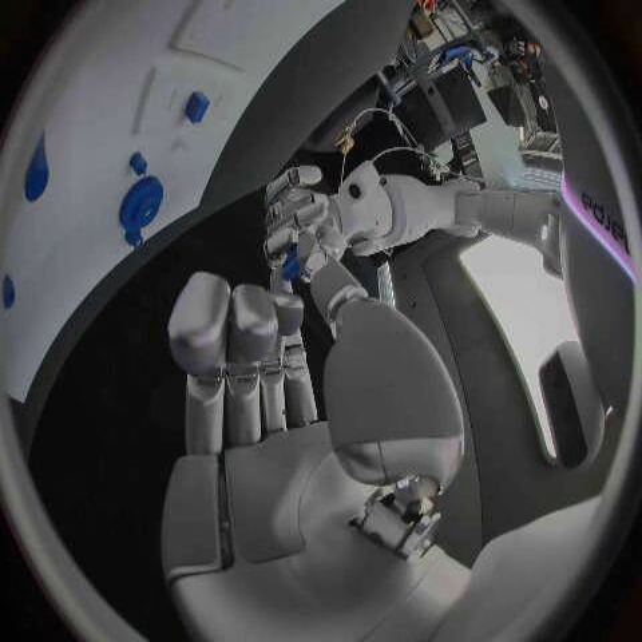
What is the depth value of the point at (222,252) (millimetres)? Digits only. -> 789
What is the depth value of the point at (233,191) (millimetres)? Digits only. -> 416
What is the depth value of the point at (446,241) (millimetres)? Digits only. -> 2114
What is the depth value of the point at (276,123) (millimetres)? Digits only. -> 290
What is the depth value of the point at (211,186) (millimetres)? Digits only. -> 295
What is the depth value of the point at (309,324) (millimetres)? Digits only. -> 1164
